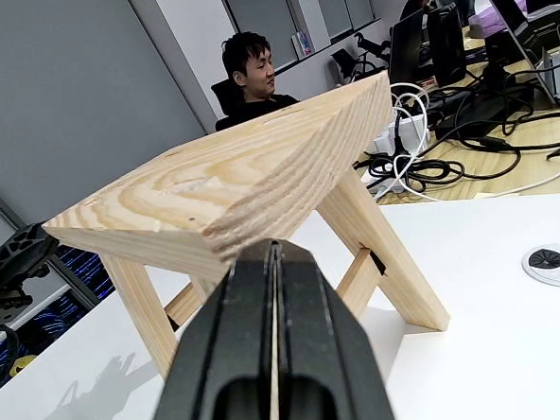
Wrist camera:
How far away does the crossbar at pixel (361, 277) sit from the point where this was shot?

19.7 cm

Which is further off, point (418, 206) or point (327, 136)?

Point (418, 206)

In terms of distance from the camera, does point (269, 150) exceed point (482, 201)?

No

